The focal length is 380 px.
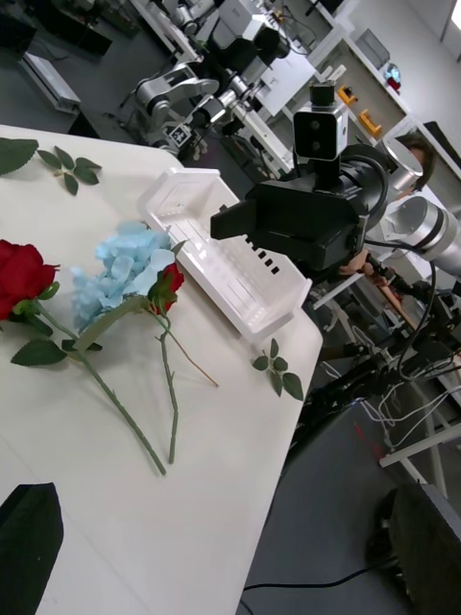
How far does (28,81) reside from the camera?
240.0 cm

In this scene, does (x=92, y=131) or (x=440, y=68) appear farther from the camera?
(x=440, y=68)

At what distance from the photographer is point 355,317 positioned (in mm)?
4130

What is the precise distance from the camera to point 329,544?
183.4 cm

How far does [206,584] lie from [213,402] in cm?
23.8

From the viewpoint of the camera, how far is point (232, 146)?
16.853 feet

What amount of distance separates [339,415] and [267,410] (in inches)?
22.20

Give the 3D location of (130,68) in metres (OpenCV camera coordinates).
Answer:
(-1.114, -2.713, 4.226)

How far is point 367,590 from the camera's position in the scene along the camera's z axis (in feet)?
5.984

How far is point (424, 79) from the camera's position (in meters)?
4.884

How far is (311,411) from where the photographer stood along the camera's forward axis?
115.5 centimetres

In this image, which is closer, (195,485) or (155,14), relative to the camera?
(195,485)

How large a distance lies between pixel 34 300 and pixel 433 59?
6.123 meters

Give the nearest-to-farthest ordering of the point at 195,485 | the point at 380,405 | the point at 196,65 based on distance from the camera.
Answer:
the point at 195,485
the point at 196,65
the point at 380,405

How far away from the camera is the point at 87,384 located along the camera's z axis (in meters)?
0.438

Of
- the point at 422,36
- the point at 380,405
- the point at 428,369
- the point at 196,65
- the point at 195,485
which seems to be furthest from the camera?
the point at 422,36

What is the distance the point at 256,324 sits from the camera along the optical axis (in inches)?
32.12

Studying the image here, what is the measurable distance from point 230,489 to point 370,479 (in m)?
2.398

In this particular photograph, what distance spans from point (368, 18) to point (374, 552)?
5.964 metres

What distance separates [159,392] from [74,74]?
3.429m

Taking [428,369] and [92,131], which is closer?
[428,369]

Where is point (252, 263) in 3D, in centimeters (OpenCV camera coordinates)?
(5.9, -11.0, 94.6)

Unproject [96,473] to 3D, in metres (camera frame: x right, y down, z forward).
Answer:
(-0.134, 0.169, 0.381)
